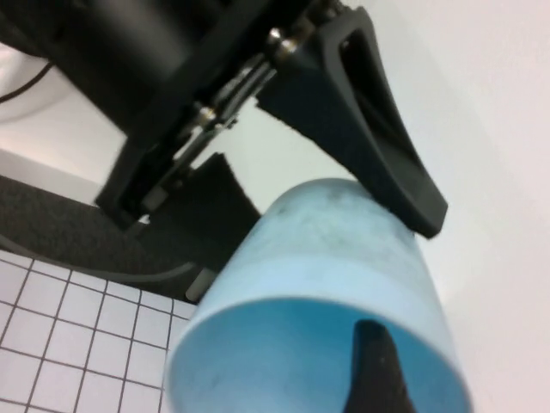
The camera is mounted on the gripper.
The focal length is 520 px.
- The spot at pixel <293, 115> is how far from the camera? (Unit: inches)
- ~6.2 in.
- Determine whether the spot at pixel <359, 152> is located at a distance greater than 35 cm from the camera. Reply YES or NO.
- NO.
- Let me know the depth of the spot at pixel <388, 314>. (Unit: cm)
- ~11.1 cm.
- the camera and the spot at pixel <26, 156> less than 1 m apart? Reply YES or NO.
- YES.
